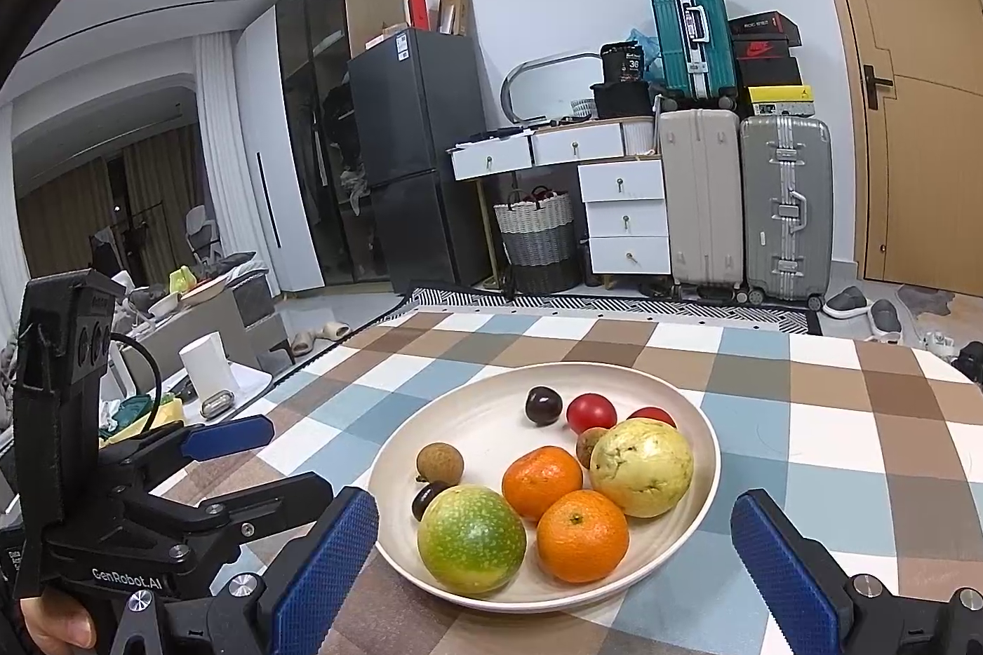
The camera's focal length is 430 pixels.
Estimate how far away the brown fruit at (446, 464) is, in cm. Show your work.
True size ≈ 2.8 cm
Edges: (417, 459), (464, 468)
Size in pixels = sqrt((464 - 417)^2 + (468 - 459)^2) = 48 px
Depth = focal length * true size / size in pixels = 430 * 2.8 / 48 = 25.1 cm
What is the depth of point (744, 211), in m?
1.400
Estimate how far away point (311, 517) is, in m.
0.138
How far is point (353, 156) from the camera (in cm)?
207.6
